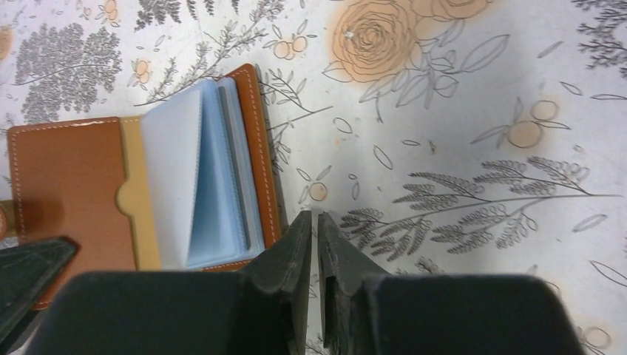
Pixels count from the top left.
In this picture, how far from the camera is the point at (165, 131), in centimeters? approximately 17 centimeters
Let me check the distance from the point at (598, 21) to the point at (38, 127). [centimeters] approximately 27 centimeters
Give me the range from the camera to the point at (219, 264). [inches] approximately 7 inches
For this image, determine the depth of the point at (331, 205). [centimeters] approximately 15 centimeters
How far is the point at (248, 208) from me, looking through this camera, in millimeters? approximately 159 millimeters
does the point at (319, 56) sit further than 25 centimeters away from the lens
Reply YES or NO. NO
